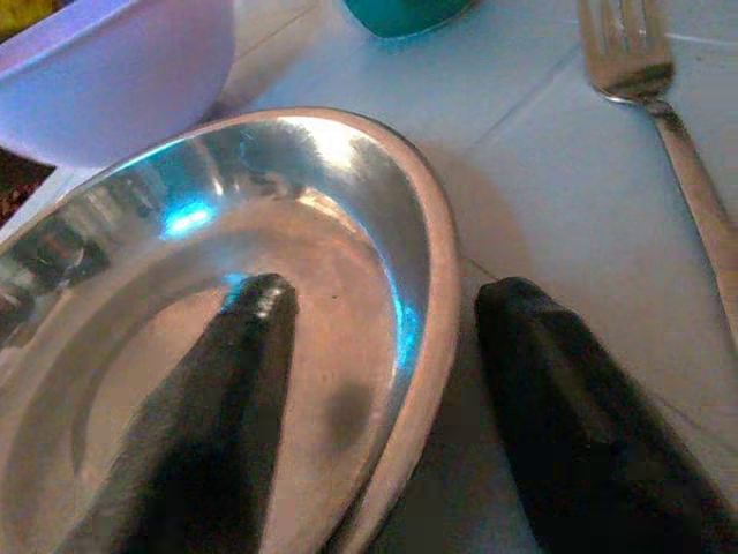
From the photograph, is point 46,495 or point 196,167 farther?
point 196,167

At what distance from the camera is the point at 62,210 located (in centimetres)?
17.5

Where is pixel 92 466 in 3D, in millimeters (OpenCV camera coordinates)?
(-80, 57, 136)

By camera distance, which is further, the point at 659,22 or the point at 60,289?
the point at 60,289

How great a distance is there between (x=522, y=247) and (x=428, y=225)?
1.21 inches

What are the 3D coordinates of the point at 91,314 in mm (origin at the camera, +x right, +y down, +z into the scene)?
(-104, 17, 175)

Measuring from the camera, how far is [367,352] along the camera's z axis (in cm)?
11.8

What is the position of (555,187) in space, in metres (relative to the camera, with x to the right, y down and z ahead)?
(0.048, -0.021, 0.122)

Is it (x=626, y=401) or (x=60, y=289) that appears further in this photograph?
(x=60, y=289)

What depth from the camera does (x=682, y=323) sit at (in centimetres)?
8.7

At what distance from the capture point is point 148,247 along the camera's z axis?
7.23 inches

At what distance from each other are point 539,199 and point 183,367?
95mm

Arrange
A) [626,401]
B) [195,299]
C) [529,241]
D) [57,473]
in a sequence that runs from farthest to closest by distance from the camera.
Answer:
[195,299] > [57,473] > [529,241] > [626,401]

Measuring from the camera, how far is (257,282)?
0.096 m

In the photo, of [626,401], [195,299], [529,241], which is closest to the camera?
[626,401]

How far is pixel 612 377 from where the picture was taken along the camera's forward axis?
0.068 metres

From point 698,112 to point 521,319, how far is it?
0.270 ft

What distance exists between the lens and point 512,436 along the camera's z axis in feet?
0.266

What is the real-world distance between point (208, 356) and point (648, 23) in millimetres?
155

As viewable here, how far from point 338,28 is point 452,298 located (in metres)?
0.239

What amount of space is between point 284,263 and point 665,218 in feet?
0.353

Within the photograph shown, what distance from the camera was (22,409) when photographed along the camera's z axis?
0.157 metres

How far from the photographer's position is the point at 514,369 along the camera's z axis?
0.080 m
